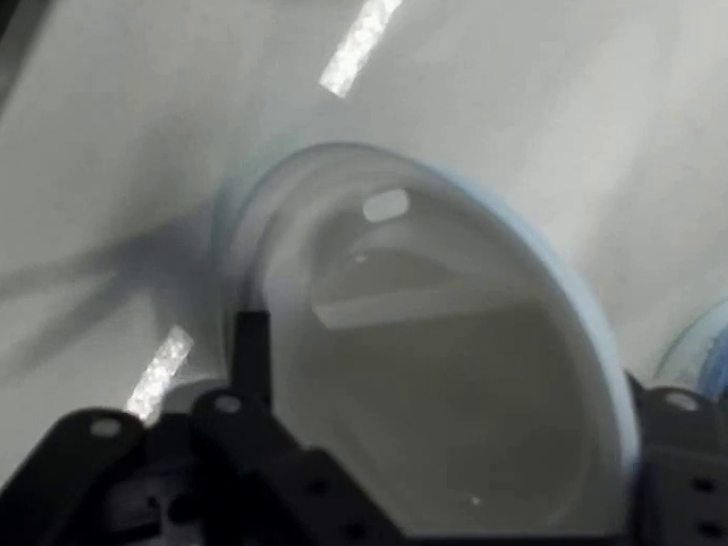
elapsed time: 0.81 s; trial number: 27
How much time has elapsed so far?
The elapsed time is 0.81 s.

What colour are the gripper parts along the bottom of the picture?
Black

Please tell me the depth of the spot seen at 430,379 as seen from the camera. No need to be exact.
16 centimeters.

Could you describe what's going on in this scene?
A round, pale, cup-like object with a smooth, shiny interior is close to the camera, between the dark parts of a gripper. Behind it is a light grey surface with soft shadows and a couple of bright, speckled strips. A bit of something blue shows at the right edge.

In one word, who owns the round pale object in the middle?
Unknown

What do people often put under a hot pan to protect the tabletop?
A trivet

